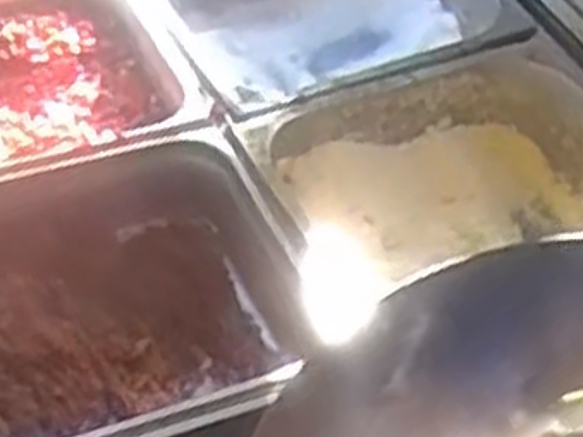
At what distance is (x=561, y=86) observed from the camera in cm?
111.5

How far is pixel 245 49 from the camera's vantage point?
48.62 inches

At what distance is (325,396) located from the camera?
0.643m

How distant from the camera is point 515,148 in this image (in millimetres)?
1154

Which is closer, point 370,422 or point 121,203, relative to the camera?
point 370,422

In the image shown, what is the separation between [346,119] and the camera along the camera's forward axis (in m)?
1.077

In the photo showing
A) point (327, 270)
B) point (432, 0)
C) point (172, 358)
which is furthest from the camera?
point (432, 0)

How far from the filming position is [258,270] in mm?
1045

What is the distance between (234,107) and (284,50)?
22.8 cm

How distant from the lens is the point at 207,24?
129.4 cm

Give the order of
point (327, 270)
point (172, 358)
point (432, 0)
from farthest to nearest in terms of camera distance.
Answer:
1. point (432, 0)
2. point (327, 270)
3. point (172, 358)

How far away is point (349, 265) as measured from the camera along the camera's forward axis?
1042 millimetres

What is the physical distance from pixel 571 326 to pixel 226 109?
0.456 metres

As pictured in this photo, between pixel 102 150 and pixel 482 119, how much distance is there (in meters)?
0.360

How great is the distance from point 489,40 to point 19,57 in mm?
444

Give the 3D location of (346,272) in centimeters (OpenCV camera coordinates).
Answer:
(4.6, 4.6, 104.3)

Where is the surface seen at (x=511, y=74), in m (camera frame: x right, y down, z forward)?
(0.200, -0.131, 1.121)

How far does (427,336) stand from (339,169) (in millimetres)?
441

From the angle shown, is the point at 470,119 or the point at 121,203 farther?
the point at 470,119

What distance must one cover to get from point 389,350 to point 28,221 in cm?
45.4

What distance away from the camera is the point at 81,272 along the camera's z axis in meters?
1.032

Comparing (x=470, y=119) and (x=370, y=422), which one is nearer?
(x=370, y=422)

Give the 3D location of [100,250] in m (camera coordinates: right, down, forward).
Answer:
(-0.164, 0.027, 1.039)
